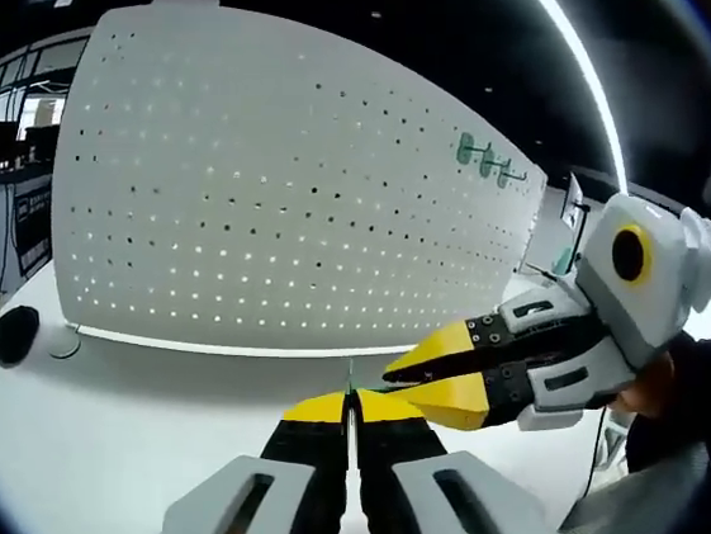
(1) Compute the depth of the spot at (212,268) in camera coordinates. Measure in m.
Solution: 0.242 m.
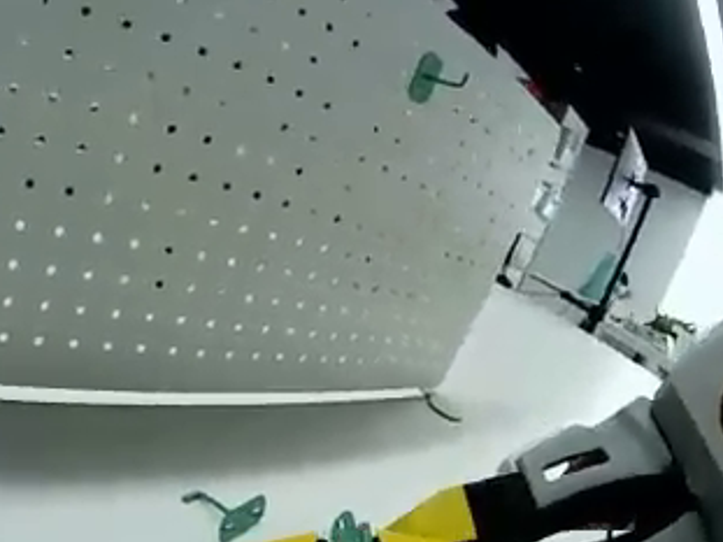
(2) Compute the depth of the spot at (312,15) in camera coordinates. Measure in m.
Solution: 0.299 m.
